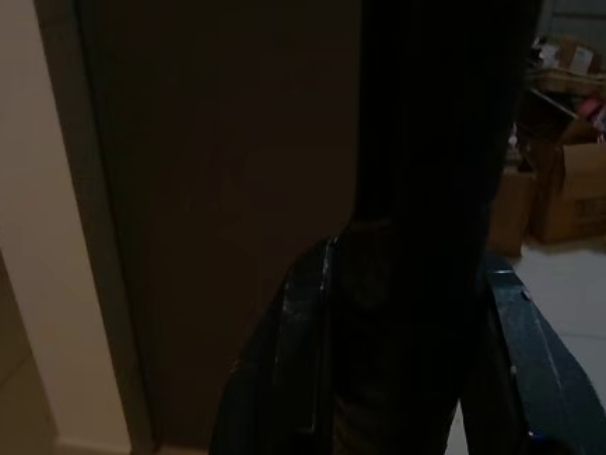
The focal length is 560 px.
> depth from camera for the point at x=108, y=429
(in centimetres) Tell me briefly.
Close to 88.8 cm.
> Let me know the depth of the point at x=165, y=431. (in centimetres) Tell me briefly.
92.4 cm, roughly.
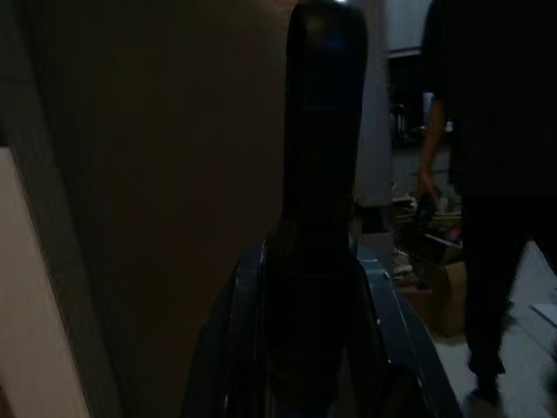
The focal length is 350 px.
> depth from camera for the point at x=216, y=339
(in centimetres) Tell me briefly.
Close to 6.9 cm.
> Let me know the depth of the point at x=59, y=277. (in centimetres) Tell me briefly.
47.5 cm, roughly.
